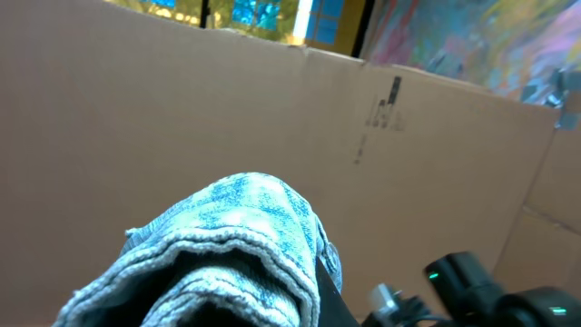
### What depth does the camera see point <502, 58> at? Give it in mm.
1056 millimetres.

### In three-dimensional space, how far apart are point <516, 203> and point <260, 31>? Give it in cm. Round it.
180 centimetres.

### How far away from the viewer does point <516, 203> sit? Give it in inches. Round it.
36 inches.

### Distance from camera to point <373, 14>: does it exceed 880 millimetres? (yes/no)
Yes.

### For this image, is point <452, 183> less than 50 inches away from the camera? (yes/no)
Yes.

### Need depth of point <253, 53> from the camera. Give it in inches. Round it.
23 inches.

